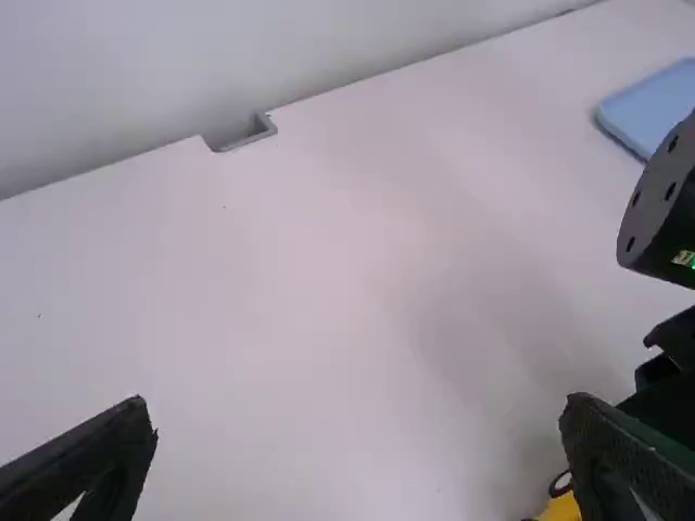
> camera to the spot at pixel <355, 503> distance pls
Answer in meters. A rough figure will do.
0.25 m
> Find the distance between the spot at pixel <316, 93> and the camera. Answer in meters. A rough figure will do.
0.46 m
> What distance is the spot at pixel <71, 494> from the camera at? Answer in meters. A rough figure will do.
0.07 m
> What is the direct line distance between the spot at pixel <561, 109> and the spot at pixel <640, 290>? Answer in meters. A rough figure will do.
0.24 m
